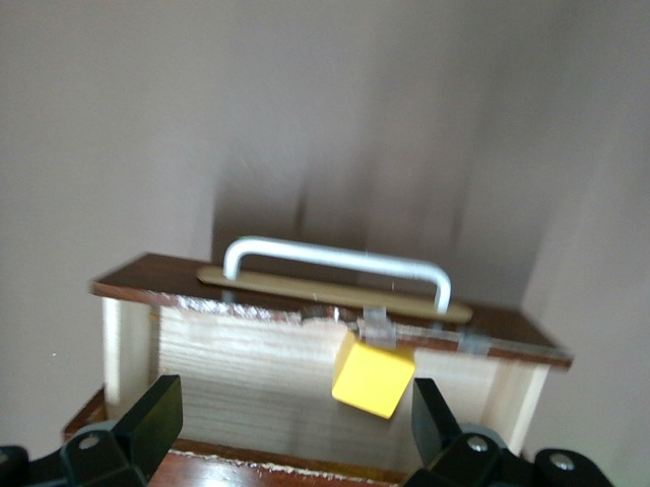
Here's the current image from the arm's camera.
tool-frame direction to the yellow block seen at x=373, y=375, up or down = down
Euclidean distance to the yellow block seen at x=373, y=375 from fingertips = 129 millimetres
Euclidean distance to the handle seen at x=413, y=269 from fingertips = 143 millimetres
